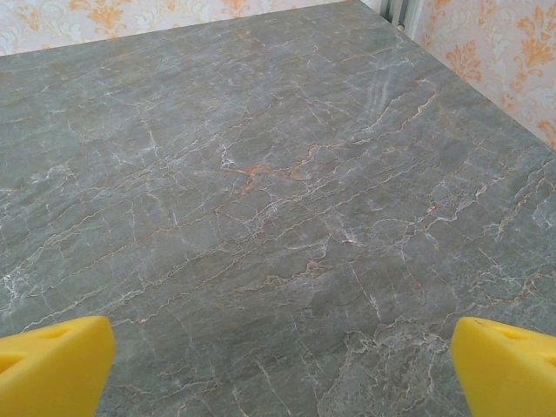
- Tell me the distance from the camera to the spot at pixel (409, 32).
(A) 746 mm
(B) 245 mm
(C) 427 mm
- (C) 427 mm
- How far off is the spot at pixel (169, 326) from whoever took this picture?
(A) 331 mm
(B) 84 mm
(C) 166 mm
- (C) 166 mm
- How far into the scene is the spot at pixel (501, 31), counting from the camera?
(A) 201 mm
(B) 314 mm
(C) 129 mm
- (B) 314 mm
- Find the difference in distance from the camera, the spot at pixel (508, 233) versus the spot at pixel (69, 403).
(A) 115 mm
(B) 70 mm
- (A) 115 mm
